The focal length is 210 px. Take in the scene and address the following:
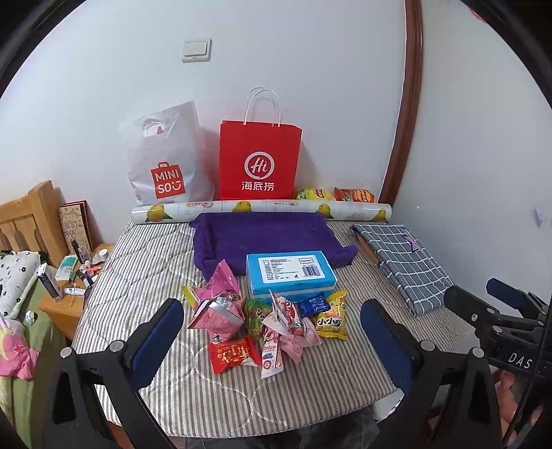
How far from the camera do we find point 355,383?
0.258 m

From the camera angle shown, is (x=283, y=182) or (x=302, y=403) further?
(x=283, y=182)

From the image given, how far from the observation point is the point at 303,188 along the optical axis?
76.9 centimetres

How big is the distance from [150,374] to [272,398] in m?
0.245

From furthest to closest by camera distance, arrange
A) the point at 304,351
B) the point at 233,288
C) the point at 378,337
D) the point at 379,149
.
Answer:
the point at 379,149
the point at 233,288
the point at 304,351
the point at 378,337

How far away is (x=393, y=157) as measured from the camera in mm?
736

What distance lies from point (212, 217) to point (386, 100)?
77.0 centimetres

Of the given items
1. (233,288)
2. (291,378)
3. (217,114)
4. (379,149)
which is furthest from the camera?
(379,149)

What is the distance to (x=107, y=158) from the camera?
0.531 metres

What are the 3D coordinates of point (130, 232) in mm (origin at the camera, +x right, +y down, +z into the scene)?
(-398, -21, 501)

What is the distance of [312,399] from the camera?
9.29 inches

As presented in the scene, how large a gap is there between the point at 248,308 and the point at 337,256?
255 millimetres

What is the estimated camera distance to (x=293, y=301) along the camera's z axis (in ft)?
1.240

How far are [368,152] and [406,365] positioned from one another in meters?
0.846

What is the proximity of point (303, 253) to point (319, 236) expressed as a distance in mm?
169

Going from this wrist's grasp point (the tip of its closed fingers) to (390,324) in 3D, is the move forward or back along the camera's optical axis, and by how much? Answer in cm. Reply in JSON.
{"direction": "back", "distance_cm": 5.2}

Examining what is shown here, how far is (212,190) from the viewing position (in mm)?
615

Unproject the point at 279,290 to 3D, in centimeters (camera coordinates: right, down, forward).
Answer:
(1.2, 8.6, 35.2)

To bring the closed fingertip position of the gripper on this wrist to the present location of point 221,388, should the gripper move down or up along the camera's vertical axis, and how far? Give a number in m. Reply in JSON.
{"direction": "down", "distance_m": 0.174}

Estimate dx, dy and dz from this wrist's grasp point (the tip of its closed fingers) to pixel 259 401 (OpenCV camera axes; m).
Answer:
(-0.017, 0.187, 0.099)

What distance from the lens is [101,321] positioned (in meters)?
0.274

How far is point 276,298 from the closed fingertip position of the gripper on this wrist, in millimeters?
187

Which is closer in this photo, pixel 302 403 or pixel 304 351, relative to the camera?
pixel 302 403

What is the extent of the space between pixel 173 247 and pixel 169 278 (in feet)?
0.341

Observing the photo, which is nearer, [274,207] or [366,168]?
[274,207]

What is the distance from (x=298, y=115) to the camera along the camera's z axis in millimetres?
609

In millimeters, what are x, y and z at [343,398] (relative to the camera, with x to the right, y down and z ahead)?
(105, 234, 237)
